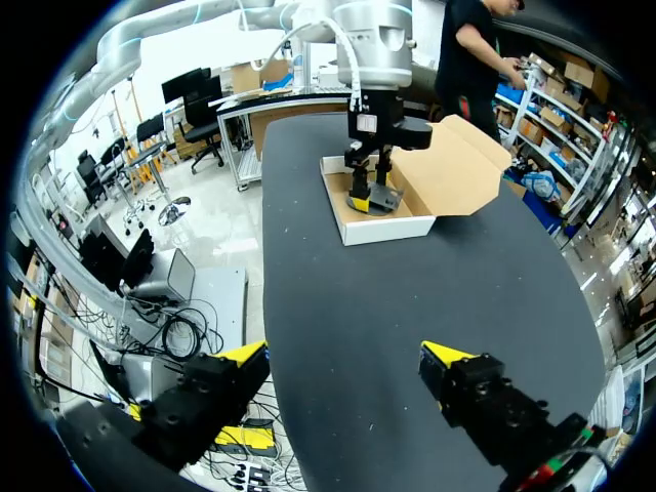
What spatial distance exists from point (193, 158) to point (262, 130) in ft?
4.839

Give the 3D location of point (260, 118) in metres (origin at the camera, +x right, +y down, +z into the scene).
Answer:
(-0.629, -1.115, 1.310)

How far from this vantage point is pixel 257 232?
1.330m

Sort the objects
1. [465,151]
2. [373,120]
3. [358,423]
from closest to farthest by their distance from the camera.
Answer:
1. [358,423]
2. [373,120]
3. [465,151]

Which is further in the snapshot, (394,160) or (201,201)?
(201,201)

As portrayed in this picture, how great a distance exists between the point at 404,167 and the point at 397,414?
0.403 m

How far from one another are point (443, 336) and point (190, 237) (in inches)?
66.06

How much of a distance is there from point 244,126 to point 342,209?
245.1cm

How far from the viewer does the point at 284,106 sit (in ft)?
3.585

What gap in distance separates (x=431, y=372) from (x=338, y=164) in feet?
1.319

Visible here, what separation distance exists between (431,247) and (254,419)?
933mm

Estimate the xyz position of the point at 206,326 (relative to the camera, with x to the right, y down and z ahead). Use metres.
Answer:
(-0.642, 0.305, 0.843)

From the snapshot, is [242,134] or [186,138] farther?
[242,134]

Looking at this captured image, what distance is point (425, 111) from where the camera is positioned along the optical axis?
1.749 metres

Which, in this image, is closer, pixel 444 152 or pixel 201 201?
pixel 444 152

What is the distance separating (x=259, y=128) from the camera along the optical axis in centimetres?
139.0

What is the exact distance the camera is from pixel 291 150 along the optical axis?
0.497 metres

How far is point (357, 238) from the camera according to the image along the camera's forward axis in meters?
0.306

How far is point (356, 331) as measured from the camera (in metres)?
0.245

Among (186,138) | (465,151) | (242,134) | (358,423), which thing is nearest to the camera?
(358,423)

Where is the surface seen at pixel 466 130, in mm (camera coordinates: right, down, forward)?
(241, -253, 306)

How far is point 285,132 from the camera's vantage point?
22.61 inches

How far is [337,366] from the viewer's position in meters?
0.221
